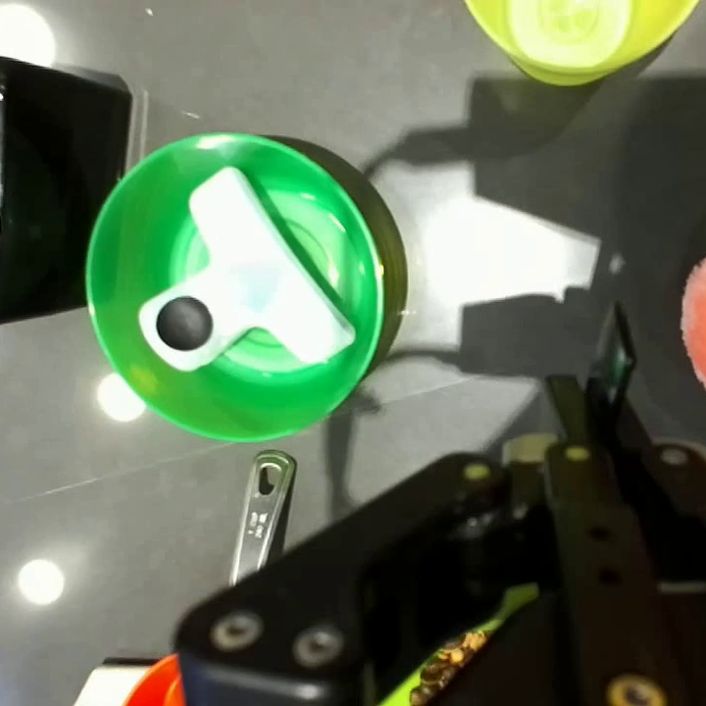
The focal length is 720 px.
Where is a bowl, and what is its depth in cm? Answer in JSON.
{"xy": [250, 398], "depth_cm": 31.8}
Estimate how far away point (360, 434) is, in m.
0.34
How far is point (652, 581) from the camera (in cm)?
8.9
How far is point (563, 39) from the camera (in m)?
0.29
